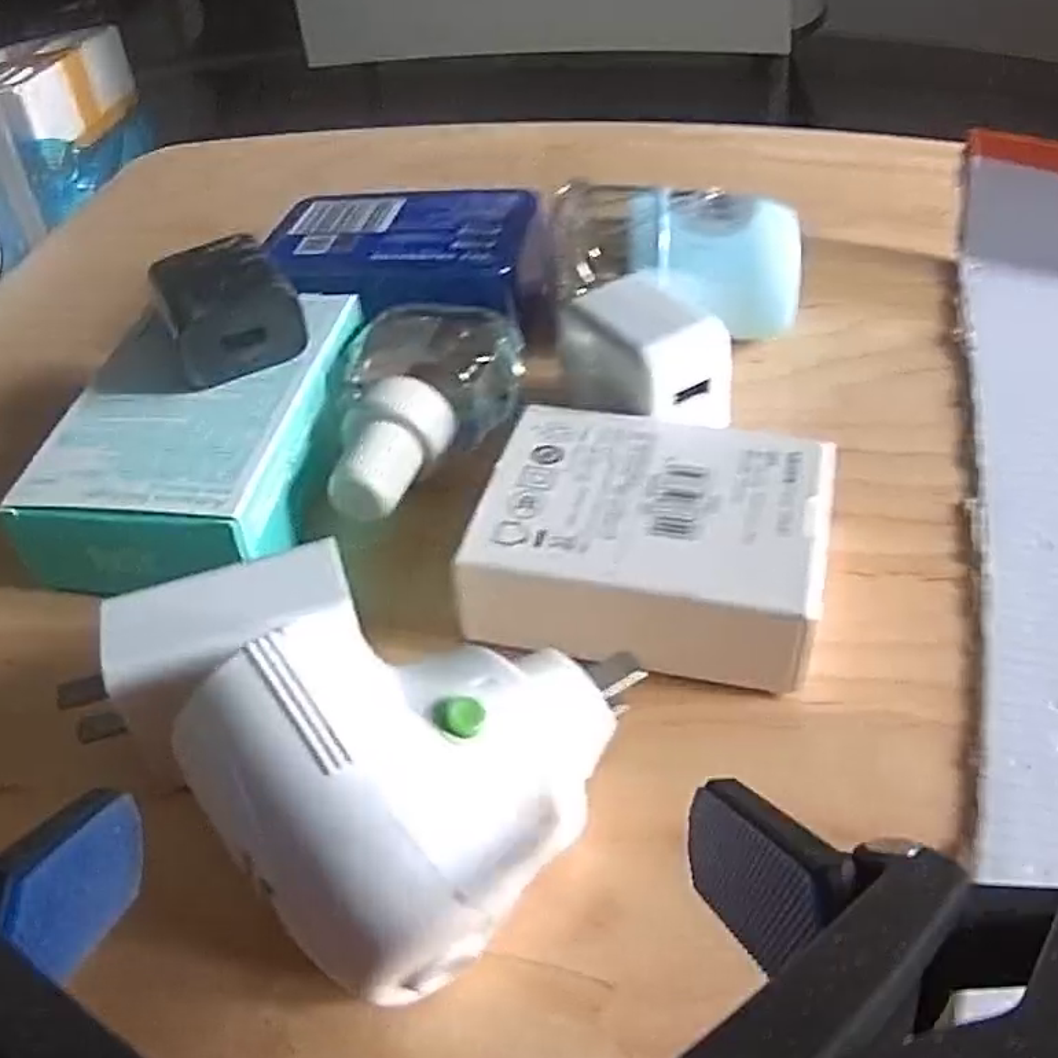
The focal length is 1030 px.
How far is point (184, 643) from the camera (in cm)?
18.6
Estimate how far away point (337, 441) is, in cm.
27.7
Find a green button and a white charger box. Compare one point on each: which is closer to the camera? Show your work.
Green button: at (456, 715), depth ≈ 16.0 cm
White charger box: at (678, 547), depth ≈ 20.5 cm
Depths: 16.0 < 20.5
Closer: green button
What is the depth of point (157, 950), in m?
0.183
